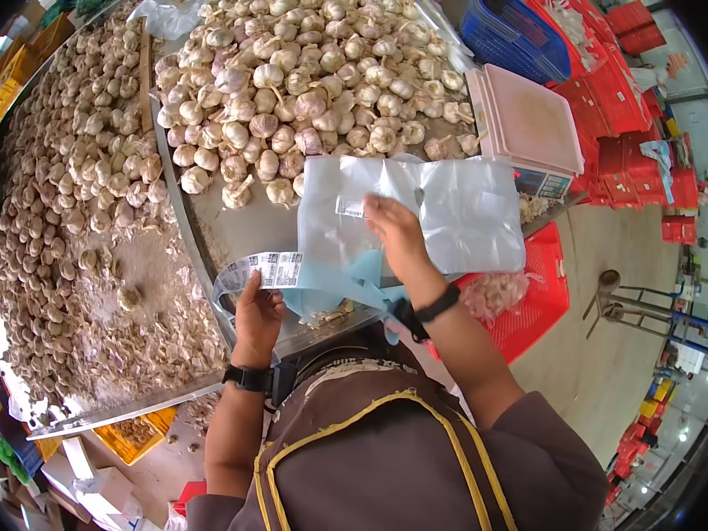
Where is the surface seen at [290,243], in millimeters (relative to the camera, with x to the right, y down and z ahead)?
(-126, -43, 529)

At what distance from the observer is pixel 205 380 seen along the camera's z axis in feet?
1.621

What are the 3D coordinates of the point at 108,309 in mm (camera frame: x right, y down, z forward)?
(-583, 105, 443)

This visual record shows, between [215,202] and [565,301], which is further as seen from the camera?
[565,301]

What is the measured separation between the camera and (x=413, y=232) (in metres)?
0.380

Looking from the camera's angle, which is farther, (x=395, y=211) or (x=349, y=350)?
(x=349, y=350)

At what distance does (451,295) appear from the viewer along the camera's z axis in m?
0.368

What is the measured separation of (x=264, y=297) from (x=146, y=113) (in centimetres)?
50.6

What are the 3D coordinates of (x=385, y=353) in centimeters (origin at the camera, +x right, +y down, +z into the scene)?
(5.9, 16.1, 47.8)

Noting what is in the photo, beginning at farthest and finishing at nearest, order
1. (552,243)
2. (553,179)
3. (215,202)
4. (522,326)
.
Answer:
(522,326)
(552,243)
(553,179)
(215,202)

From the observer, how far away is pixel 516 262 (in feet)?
1.695

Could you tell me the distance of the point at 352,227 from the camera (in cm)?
53.0

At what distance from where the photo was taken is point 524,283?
108.3cm

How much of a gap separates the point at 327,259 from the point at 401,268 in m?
0.185

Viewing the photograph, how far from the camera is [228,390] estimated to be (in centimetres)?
33.8

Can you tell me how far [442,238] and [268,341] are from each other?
0.384 meters

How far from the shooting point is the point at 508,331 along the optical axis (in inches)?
41.76

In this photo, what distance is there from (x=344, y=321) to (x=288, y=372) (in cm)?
19.2

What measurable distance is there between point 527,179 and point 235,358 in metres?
0.734

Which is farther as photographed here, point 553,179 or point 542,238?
point 542,238

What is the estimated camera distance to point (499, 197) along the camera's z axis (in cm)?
51.2

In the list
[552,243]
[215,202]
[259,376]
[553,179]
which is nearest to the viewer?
[259,376]

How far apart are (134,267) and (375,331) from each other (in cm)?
53.6
